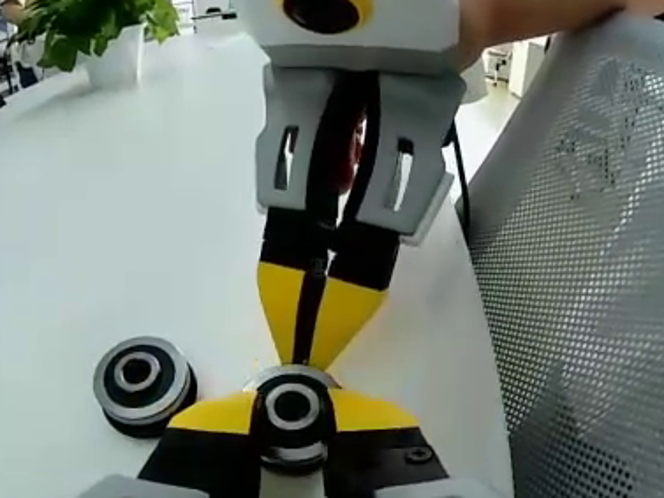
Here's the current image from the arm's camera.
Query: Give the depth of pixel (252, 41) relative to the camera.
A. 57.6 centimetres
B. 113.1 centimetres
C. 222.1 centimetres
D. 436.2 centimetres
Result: B.
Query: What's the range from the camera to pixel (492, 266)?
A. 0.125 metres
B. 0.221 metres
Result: B.
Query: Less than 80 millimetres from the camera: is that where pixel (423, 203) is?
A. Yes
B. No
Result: B.
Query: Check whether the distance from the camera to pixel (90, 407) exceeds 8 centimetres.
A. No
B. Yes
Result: B.
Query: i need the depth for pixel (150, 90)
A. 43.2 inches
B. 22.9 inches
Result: B.
